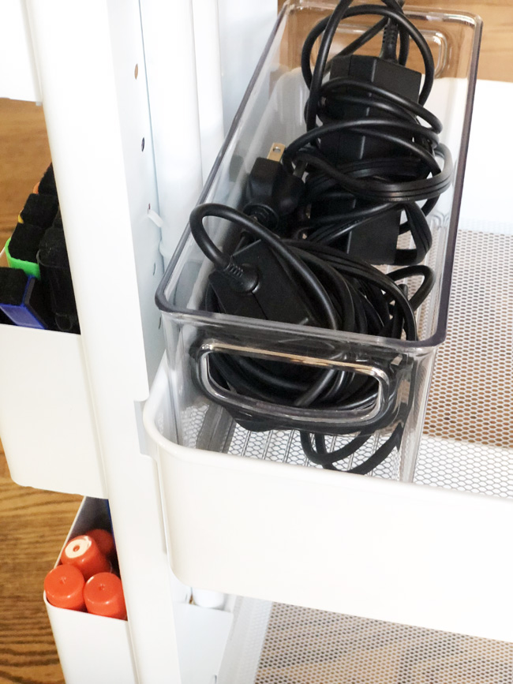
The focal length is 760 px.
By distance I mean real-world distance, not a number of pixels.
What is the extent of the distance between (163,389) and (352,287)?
119mm

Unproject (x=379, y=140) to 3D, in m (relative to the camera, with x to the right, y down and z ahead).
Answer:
(0.07, -0.12, 0.46)

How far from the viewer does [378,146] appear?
0.46 metres

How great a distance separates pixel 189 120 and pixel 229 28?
0.18m

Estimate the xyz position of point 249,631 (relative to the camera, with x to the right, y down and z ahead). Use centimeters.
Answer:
(-1, 32, 85)

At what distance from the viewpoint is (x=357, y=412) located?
41 centimetres

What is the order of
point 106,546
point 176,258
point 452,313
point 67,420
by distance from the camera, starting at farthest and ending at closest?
1. point 106,546
2. point 452,313
3. point 67,420
4. point 176,258

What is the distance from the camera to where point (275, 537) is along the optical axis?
1.42 ft

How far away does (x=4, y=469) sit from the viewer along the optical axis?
1.08 meters

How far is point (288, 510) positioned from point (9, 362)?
0.19m

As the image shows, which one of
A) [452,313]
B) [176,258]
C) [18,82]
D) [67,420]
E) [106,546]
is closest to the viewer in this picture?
[18,82]

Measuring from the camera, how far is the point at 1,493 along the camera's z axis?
3.46ft

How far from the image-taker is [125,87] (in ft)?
1.09

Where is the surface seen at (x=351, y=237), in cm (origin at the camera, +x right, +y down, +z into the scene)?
(6, -6, 47)

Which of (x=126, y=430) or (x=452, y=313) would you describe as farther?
(x=452, y=313)

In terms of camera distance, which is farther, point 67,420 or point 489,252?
point 489,252

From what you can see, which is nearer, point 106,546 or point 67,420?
point 67,420

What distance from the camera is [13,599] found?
93cm

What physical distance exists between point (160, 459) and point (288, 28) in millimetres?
376

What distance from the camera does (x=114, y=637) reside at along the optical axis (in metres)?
0.66

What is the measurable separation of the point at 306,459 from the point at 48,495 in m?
0.69

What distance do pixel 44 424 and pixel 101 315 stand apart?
0.14 metres

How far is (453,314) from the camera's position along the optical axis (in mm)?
602
